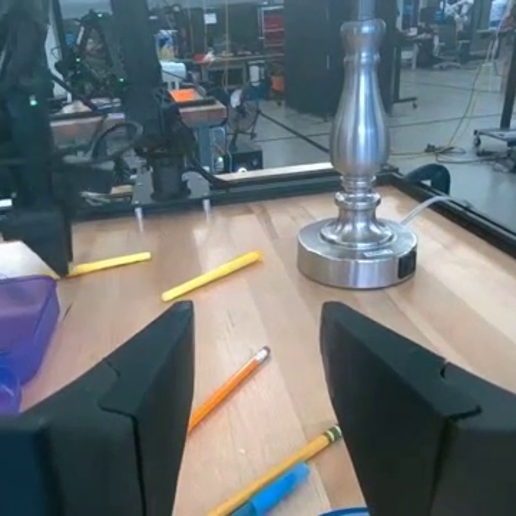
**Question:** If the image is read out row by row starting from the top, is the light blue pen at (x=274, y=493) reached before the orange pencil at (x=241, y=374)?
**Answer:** No.

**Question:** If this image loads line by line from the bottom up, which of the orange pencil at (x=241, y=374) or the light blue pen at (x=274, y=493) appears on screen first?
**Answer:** The light blue pen.

